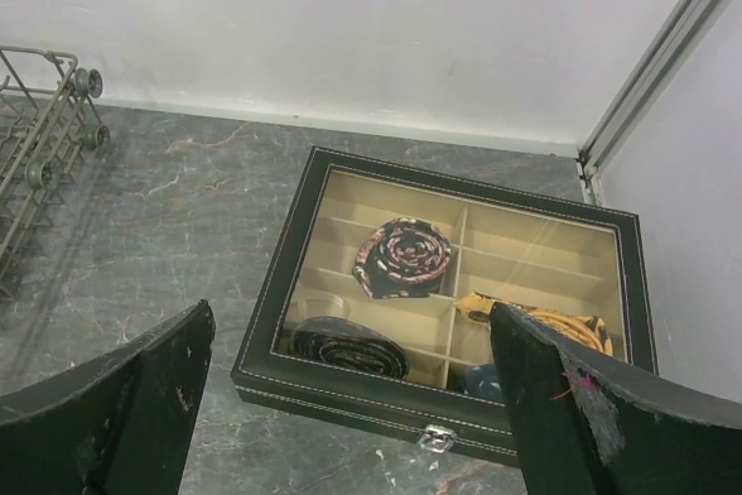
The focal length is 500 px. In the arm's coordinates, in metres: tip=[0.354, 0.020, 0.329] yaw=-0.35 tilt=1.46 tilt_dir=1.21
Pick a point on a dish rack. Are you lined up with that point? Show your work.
Dish rack: at (27, 149)
Spot straight below the gripper: (329, 485)
Offset right in the image ~ -0.291 m
Offset up in the image ~ 0.270 m
Image right, in the arm's axes = (cos(yaw), sin(yaw)) = (cos(-0.35), sin(-0.35)) = (0.939, -0.343)
Image up, in the arm's axes = (-sin(yaw), cos(yaw)) = (0.343, 0.939)
Move = offset right * image right + offset up * image up = -0.291 * (0.939, -0.343) + 0.270 * (0.343, 0.939) = (-0.181, 0.353) m
Goal = tip + move = (0.354, 0.020) + (-0.181, 0.353) = (0.173, 0.373) m
Length of the move = sqrt((-0.181)**2 + 0.353**2) = 0.397 m
Lined up (within 0.02 m)? 0.397 >= 0.02, so no
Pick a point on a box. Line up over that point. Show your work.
Box: at (394, 259)
Spot straight below the gripper: (329, 485)
Offset right in the image ~ 0.054 m
Offset up in the image ~ 0.177 m
Image right, in the arm's axes = (cos(yaw), sin(yaw)) = (cos(-0.35), sin(-0.35)) = (0.939, -0.343)
Image up, in the arm's axes = (-sin(yaw), cos(yaw)) = (0.343, 0.939)
Move = offset right * image right + offset up * image up = 0.054 * (0.939, -0.343) + 0.177 * (0.343, 0.939) = (0.111, 0.148) m
Goal = tip + move = (0.354, 0.020) + (0.111, 0.148) = (0.465, 0.168) m
Length of the move = sqrt(0.111**2 + 0.148**2) = 0.185 m
Already lined up (within 0.02 m)? 0.185 >= 0.02, so no
